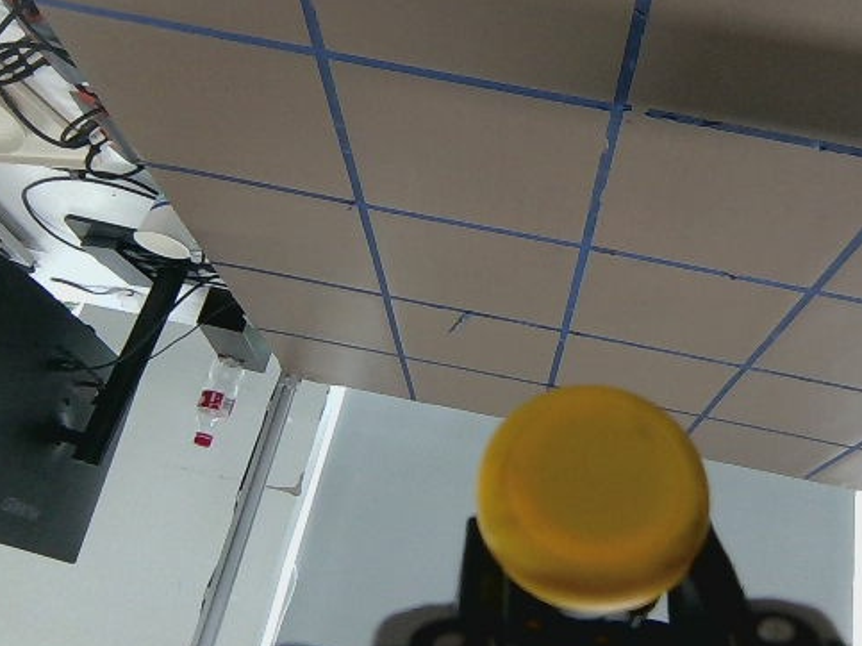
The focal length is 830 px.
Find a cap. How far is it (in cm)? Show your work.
Pixel: (591, 518)
Edges: (479, 500), (707, 500)
Apparent size = 707 - 479 = 228 px
Real size ~ 3.8 cm
Depth = focal length * real size / apparent size = 830 * 3.8 / 228 = 13.8 cm
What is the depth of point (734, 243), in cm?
80.6
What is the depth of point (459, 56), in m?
0.630
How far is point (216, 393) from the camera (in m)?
1.546
